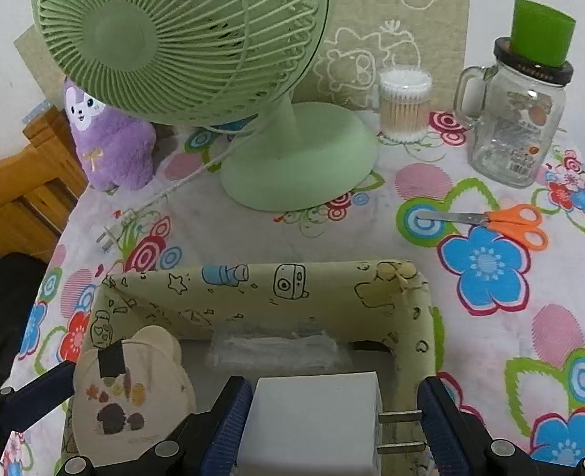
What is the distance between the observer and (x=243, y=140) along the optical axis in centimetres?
35.8

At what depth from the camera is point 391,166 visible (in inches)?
12.72

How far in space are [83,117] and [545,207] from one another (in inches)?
20.72

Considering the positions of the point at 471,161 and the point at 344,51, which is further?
the point at 344,51

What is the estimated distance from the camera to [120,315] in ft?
0.632

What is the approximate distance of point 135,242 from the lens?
0.347 m

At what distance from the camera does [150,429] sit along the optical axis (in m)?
0.115

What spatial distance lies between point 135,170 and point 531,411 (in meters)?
0.482

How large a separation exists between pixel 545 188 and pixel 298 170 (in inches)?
10.24

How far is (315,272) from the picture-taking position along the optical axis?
0.154m

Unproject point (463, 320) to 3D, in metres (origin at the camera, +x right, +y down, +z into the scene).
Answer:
(0.126, 0.058, 0.215)

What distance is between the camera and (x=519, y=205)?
26.5 cm

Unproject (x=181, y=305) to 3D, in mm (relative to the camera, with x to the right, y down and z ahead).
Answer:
(-67, 37, 185)

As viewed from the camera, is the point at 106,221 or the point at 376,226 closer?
the point at 376,226

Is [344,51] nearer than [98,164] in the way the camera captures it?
Yes

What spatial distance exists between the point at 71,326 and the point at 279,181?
27.9 centimetres

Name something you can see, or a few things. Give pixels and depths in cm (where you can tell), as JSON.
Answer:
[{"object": "green fabric storage box", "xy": [261, 281], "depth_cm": 16.1}, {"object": "white plug adapter", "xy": [310, 431], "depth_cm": 8.9}, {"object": "clear plastic packet", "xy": [278, 348]}, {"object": "green desk fan", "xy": [187, 40], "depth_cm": 14.6}]

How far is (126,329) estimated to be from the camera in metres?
0.195
